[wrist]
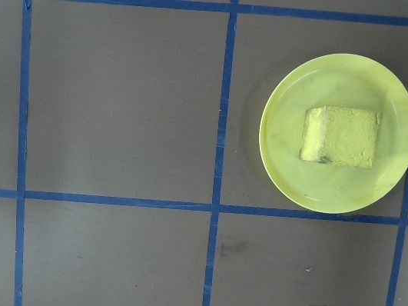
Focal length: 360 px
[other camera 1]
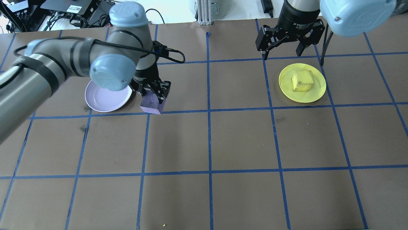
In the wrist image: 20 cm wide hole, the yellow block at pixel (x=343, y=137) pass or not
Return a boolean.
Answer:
true
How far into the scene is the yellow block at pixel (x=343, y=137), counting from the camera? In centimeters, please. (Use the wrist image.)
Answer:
37.1
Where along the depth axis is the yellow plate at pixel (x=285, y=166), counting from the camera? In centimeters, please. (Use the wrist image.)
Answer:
43.3
